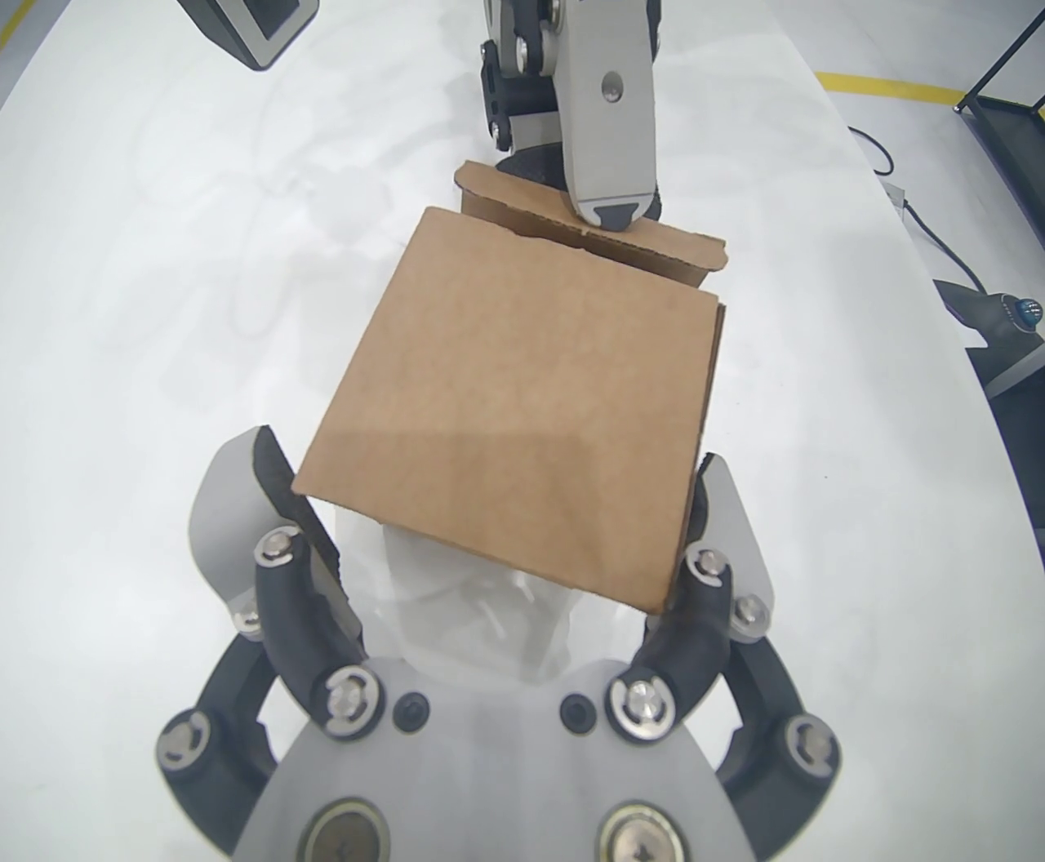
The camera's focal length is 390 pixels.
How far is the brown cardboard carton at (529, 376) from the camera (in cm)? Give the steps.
Physical span ≈ 8.1 cm
Endpoints: (370, 325), (700, 431)
Apparent span = √((700 − 370)² + (431 − 325)²) = 347 px
Distance from the camera = focal length × physical span / apparent span = 390 × 8.1 / 347 = 9.1 cm
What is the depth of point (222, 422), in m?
0.164
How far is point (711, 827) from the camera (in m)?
0.045
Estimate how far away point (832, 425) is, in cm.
17.9
